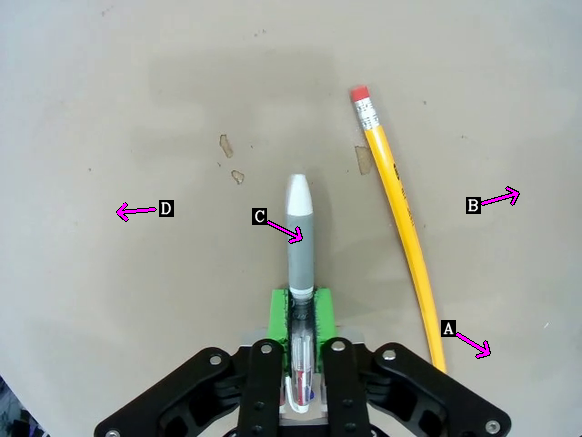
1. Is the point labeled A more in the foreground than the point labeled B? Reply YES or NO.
NO.
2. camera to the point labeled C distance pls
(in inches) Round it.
5
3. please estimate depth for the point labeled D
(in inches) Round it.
6
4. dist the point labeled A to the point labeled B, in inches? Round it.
4
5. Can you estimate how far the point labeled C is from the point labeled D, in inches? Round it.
4
